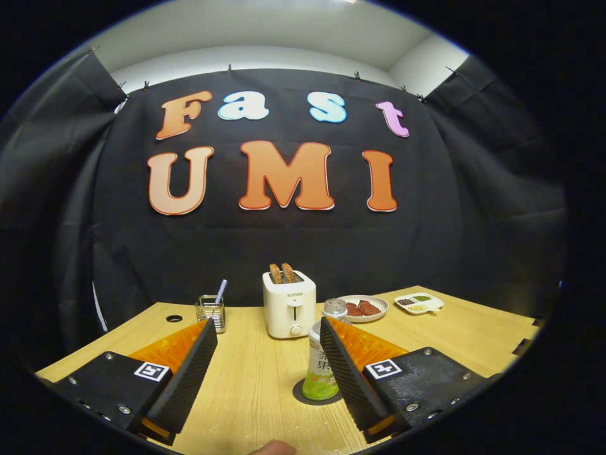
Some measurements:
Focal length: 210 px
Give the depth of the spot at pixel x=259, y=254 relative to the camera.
Depth: 689 millimeters.
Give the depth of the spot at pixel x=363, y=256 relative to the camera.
Depth: 774 millimeters.
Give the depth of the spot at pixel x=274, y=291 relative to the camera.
Depth: 436 millimeters.
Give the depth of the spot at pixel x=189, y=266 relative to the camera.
Depth: 648 millimeters.
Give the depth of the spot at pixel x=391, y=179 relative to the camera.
Depth: 843 millimeters.
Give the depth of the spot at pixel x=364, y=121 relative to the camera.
Depth: 860 millimeters.
